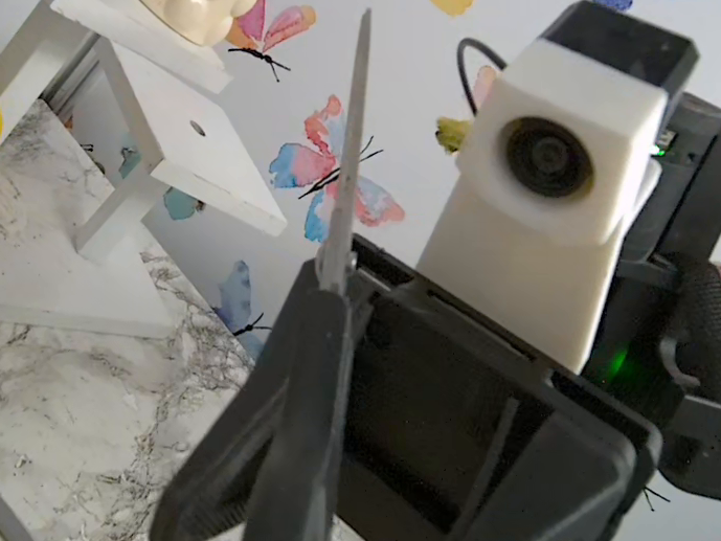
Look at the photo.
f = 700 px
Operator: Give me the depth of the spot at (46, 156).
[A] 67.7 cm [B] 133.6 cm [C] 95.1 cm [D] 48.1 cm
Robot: [A] 67.7 cm
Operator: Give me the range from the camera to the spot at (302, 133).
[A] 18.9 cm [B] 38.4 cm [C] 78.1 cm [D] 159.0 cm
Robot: [C] 78.1 cm
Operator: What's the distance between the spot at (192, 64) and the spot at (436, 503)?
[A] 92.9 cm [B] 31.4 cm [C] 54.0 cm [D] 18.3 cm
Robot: [B] 31.4 cm
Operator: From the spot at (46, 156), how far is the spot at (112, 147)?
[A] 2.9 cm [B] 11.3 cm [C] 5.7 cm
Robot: [B] 11.3 cm
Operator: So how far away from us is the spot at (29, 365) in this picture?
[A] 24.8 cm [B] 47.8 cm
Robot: [B] 47.8 cm
